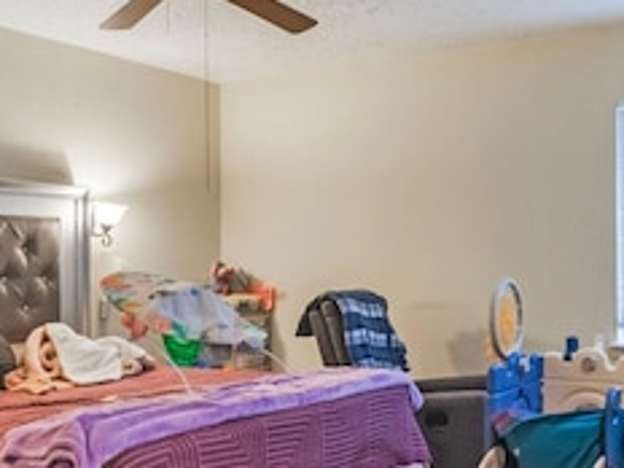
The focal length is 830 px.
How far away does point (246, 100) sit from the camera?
5.41 metres

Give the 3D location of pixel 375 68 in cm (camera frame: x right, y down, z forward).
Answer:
(39, -97, 486)

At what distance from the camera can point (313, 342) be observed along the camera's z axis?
17.0 feet

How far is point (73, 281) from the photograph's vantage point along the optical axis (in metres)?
4.48

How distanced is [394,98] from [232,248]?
150 cm

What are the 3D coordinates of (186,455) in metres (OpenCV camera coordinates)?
(-0.35, 0.64, 2.47)

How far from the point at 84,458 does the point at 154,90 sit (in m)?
3.16

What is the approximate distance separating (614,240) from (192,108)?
8.93 feet

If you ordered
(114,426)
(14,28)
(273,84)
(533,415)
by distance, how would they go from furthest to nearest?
(273,84)
(14,28)
(533,415)
(114,426)

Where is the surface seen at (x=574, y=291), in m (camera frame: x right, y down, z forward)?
(1.36, 0.30, 4.15)

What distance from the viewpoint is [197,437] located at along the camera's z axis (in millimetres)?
2532

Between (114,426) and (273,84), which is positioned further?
(273,84)

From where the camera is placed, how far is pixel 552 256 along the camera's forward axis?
13.8 feet

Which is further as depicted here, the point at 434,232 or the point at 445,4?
the point at 434,232

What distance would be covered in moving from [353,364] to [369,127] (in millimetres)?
1465

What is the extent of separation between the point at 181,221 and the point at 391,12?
2.03 metres

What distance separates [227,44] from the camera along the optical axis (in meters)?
4.52

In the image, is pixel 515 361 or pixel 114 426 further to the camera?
pixel 515 361

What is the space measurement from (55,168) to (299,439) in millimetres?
2328

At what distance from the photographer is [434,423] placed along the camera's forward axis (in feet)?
12.7

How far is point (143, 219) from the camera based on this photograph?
499cm

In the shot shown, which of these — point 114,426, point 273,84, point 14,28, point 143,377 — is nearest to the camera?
point 114,426

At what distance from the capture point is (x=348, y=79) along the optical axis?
497 cm
